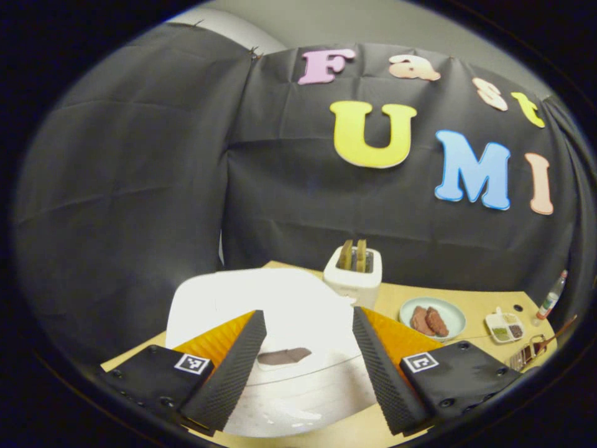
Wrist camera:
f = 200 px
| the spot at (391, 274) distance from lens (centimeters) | 69.4 |
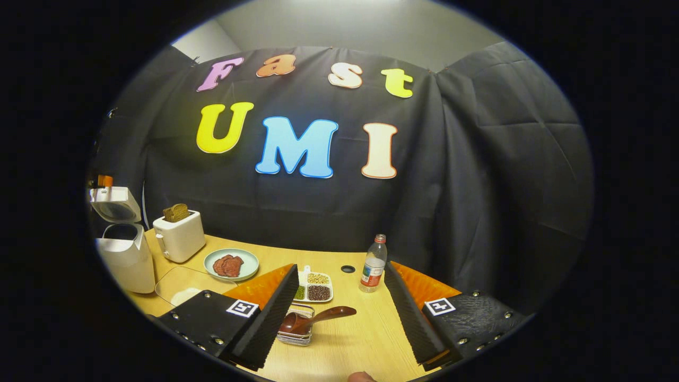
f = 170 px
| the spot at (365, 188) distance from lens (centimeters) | 77.0 |
